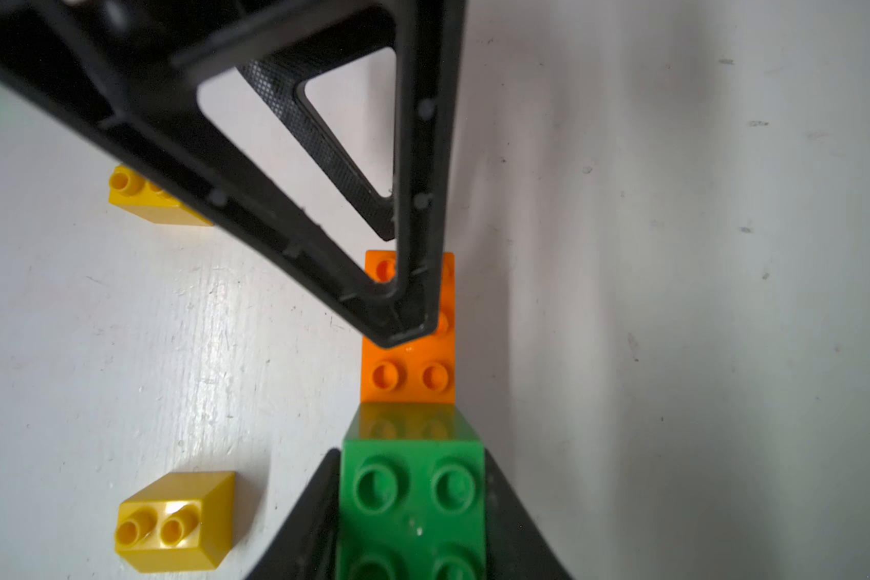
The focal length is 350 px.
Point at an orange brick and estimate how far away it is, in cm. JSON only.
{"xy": [407, 373], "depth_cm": 11.3}
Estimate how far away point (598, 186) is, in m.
0.191
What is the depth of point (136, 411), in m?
0.164
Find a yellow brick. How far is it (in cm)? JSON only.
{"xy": [174, 521], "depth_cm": 13.3}
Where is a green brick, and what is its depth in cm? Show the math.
Pixel: (410, 534)
Opposite edges: (340, 491), (484, 491)
Size in pixels = 484 − 340 = 144 px
Real size ≈ 3.1 cm
Depth = focal length × real size / size in pixels = 350 × 3.1 / 144 = 7.5 cm
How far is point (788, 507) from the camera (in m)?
0.168
